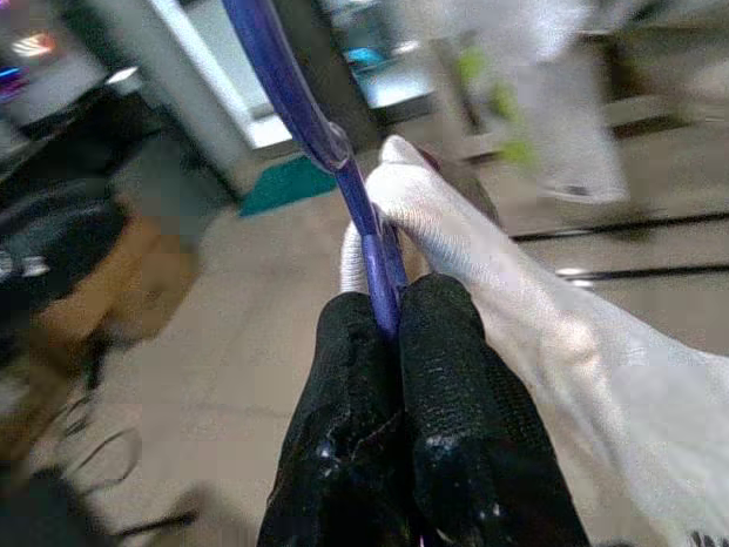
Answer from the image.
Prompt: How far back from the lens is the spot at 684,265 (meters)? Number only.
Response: 0.852

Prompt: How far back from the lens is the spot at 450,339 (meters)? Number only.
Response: 0.069

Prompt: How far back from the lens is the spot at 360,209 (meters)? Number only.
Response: 0.093

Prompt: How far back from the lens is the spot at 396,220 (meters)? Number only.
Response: 0.112

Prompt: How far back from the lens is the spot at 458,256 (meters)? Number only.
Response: 0.124

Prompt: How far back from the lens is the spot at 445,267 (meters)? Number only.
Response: 0.122

